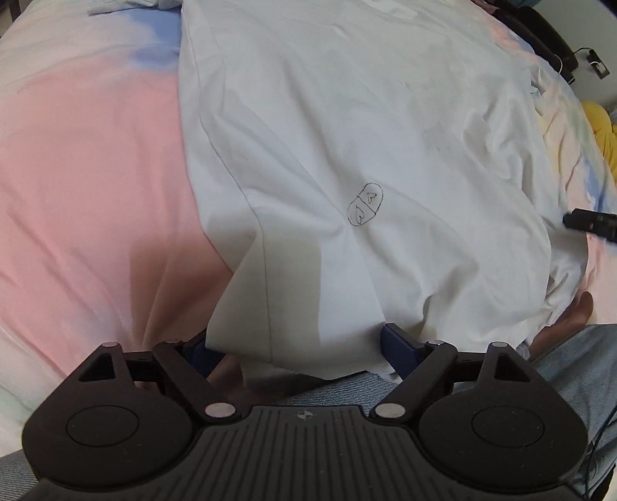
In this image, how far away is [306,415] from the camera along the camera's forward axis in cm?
6.0

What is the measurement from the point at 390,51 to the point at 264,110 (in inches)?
6.54

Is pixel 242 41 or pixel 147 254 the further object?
pixel 242 41

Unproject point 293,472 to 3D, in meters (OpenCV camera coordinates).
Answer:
(-0.002, 0.040, 0.043)

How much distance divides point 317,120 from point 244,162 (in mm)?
65

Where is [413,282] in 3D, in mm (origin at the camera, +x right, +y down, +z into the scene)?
(64, 14, 161)

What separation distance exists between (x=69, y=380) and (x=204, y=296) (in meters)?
0.09

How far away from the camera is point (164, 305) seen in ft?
0.45

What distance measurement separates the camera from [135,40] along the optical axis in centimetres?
15.3

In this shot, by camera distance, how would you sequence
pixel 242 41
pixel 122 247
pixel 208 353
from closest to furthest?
1. pixel 208 353
2. pixel 122 247
3. pixel 242 41

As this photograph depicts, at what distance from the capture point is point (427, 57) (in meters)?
0.24

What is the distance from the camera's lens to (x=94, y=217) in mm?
130

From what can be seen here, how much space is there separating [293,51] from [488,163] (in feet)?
0.67

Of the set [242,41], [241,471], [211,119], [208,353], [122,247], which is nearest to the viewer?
[241,471]

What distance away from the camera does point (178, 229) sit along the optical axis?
0.479 ft

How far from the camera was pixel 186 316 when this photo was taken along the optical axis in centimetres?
14.1

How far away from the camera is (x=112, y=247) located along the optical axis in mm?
131

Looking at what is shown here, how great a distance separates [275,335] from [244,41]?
0.22 meters

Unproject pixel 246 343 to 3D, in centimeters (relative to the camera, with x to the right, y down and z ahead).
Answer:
(-2.5, 3.7, 12.0)

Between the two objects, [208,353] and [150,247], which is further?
[150,247]

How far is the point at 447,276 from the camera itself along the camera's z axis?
16.7cm

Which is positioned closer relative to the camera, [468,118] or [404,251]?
[404,251]

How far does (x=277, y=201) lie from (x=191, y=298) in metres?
0.07
